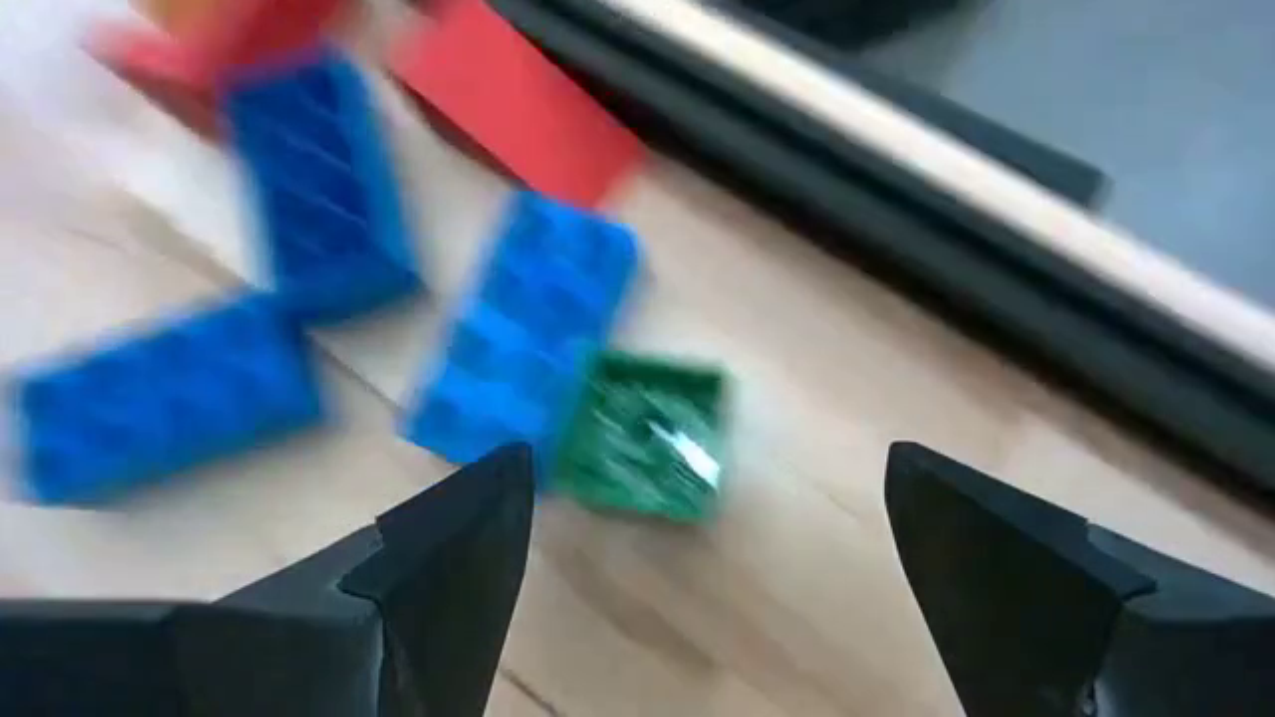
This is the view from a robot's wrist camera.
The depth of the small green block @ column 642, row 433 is 13.5 cm.
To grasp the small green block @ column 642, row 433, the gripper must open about 3.3 cm.
